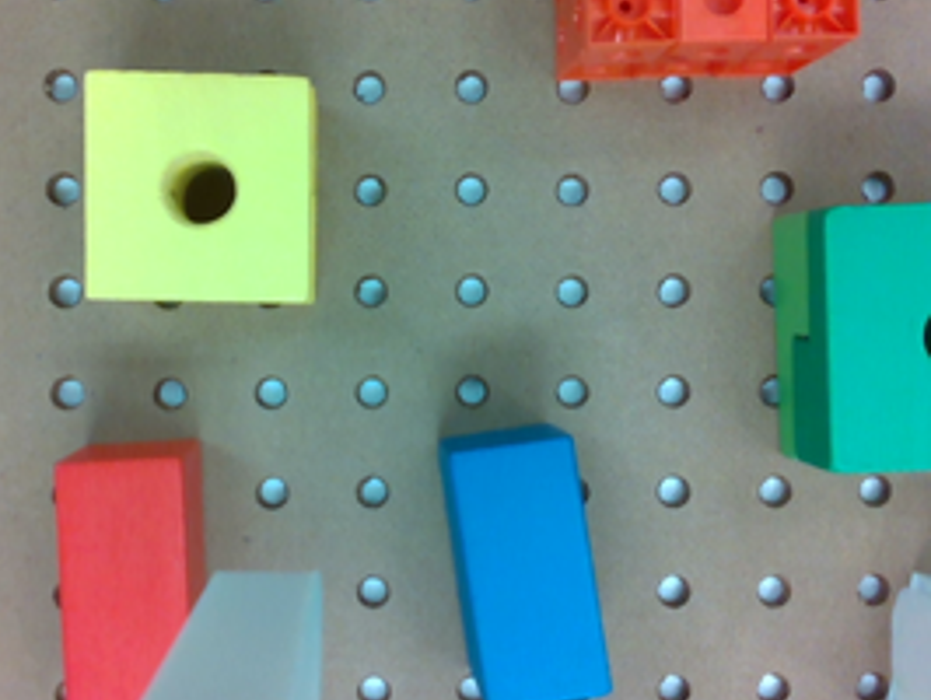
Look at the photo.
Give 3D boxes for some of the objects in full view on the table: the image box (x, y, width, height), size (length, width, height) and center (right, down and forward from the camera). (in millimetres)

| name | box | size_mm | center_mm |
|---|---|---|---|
| yellow cube with hole | [84, 70, 231, 234] | [50, 50, 32] | [-60, -36, 247] |

